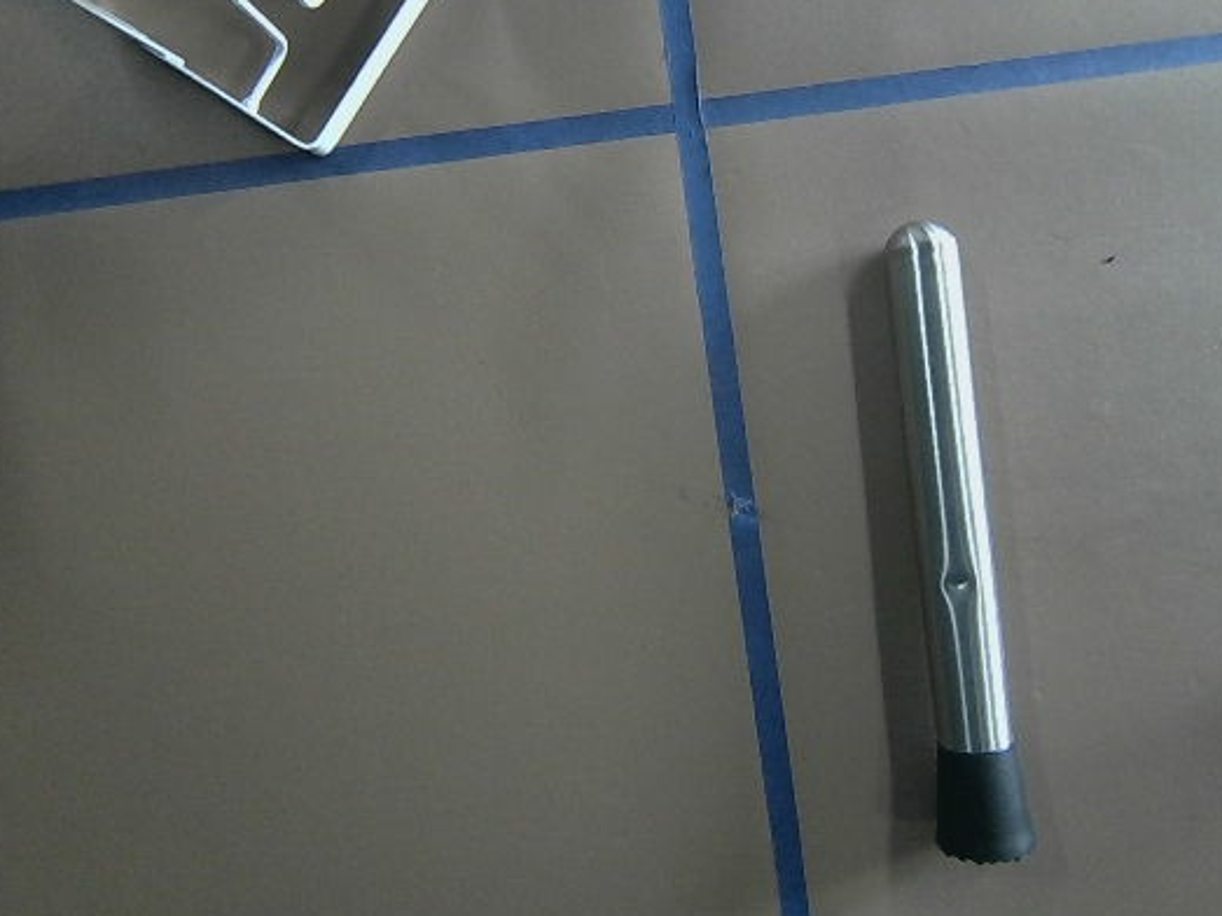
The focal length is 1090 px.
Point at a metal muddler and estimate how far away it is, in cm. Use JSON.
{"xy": [984, 826], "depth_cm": 35.2}
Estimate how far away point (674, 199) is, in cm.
36.6
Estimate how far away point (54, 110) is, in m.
0.36
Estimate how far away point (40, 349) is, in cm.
35.9
